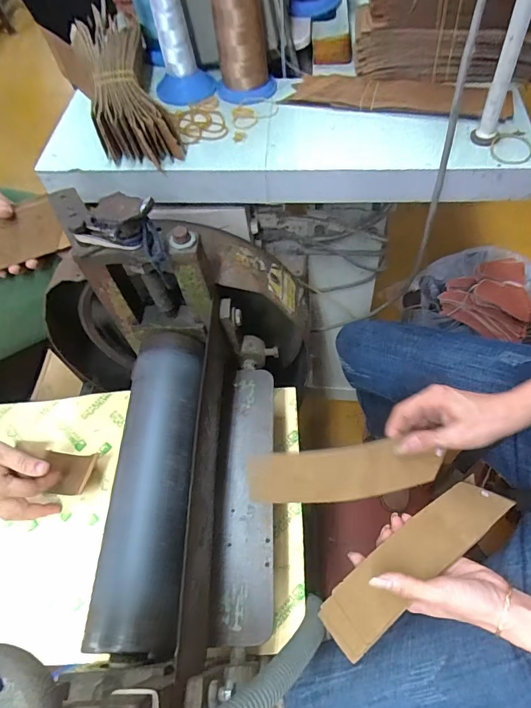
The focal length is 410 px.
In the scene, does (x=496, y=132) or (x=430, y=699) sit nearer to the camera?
(x=430, y=699)

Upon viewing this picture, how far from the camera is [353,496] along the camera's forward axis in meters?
0.381

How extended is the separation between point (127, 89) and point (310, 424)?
82.2 cm

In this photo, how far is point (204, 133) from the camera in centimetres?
50.0

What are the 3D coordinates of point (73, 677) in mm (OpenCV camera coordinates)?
(-143, 244, 291)

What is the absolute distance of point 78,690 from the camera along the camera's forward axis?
0.929 ft

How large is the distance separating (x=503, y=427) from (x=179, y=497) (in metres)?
0.317

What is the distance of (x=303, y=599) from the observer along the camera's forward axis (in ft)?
1.394

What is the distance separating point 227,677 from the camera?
1.064ft

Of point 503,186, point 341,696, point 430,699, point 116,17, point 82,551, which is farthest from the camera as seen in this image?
point 116,17

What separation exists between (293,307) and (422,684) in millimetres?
430

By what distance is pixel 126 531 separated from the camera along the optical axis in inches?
13.90

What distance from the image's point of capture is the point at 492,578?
330 mm

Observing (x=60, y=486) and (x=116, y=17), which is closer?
(x=60, y=486)

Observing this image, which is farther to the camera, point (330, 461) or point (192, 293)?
point (192, 293)

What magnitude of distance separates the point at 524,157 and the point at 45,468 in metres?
0.625

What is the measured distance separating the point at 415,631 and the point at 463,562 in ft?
0.302

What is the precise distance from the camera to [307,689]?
1.249 ft

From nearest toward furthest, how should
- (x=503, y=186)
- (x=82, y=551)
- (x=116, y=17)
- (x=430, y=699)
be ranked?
1. (x=430, y=699)
2. (x=503, y=186)
3. (x=82, y=551)
4. (x=116, y=17)

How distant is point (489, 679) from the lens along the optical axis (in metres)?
0.314

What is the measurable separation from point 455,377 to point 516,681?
12.99 inches

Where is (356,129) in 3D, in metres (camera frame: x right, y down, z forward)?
(0.110, -0.258, 0.513)

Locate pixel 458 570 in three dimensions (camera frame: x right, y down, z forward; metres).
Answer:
(0.185, 0.208, 0.349)
